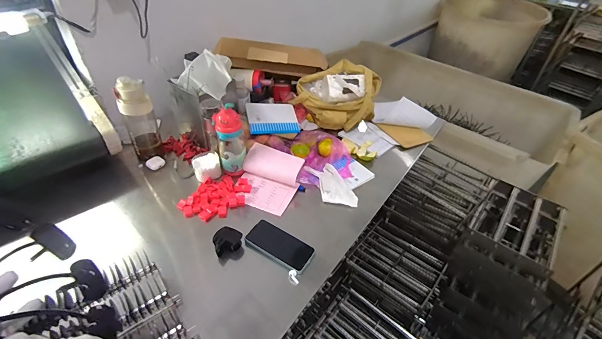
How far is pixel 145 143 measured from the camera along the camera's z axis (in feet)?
3.206

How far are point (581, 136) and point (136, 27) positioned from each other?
5.352 feet

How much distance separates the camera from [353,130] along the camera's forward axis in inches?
44.36

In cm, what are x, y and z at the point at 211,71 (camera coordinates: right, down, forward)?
(-25.5, -28.1, 89.6)

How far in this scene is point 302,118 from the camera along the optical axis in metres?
1.097

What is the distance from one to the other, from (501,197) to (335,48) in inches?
45.95

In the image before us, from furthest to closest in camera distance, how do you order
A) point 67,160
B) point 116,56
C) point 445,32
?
point 445,32 > point 116,56 > point 67,160

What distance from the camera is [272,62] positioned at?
43.16 inches

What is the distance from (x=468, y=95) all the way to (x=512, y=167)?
0.707m

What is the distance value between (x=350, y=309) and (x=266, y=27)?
4.070 feet

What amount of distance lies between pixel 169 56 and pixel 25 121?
45.8 cm

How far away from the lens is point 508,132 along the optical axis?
1682 millimetres

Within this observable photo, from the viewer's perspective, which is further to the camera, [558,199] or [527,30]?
[527,30]

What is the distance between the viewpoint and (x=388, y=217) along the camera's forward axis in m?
1.310

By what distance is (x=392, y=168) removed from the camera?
0.986 metres

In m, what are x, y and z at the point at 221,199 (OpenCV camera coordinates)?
(-0.215, 0.080, 0.849)

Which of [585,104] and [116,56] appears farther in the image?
[585,104]

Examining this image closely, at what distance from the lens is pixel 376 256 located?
1.263m

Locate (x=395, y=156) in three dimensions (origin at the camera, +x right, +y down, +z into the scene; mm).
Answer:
(309, -42, 1028)

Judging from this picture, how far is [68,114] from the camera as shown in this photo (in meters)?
0.914

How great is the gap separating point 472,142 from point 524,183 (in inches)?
9.83

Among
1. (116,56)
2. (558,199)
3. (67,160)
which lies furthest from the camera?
(558,199)

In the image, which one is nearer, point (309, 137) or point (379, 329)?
point (309, 137)
